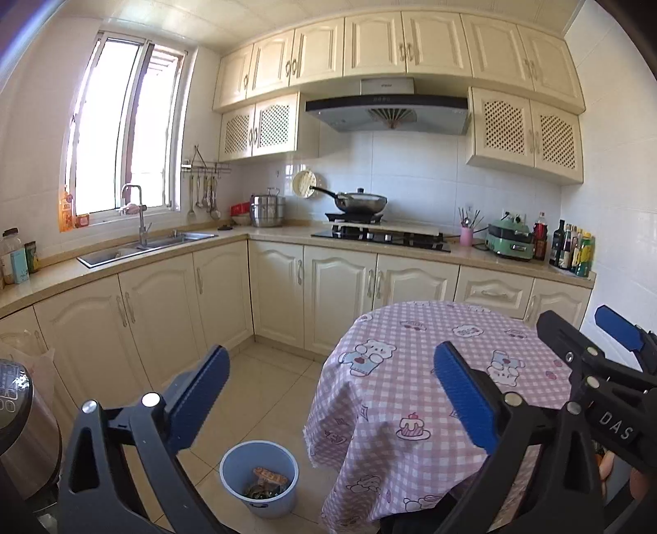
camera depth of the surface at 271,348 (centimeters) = 171.2
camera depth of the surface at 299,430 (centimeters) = 104.0
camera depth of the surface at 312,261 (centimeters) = 139.8
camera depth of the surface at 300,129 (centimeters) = 153.6
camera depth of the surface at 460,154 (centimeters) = 142.5
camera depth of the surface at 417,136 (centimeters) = 151.1
